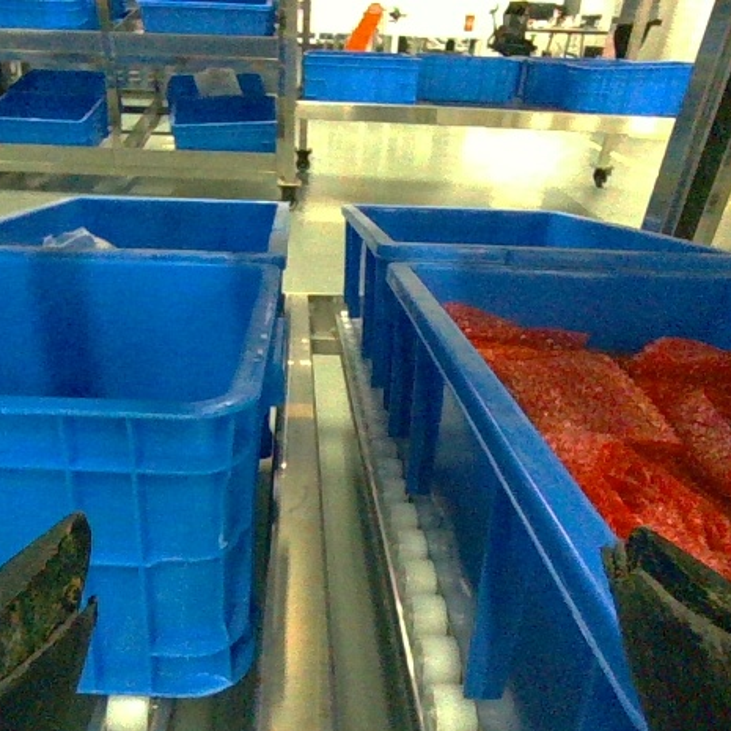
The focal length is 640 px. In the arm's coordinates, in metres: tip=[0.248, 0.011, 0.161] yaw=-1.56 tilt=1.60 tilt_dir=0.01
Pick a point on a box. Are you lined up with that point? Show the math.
Box: at (10, 440)
Where the gripper would land, going straight down: below the image
Gap right in the image ≈ -0.126 m
Gap up in the image ≈ 0.147 m
Image right, in the arm's axes = (cos(yaw), sin(yaw)) = (cos(-1.56), sin(-1.56)) = (0.011, -1.000)
Image up, in the arm's axes = (-sin(yaw), cos(yaw)) = (1.000, 0.011)
Move = gap right × image right + gap up × image up = -0.126 × (0.011, -1.000) + 0.147 × (1.000, 0.011) = (0.146, 0.128) m
Target = tip + move = (0.248, 0.011) + (0.146, 0.128) = (0.394, 0.139) m
Distance to move = √(0.146² + 0.128²) = 0.194 m
Lined up (within 0.02 m)? 0.194 ≥ 0.02, so no
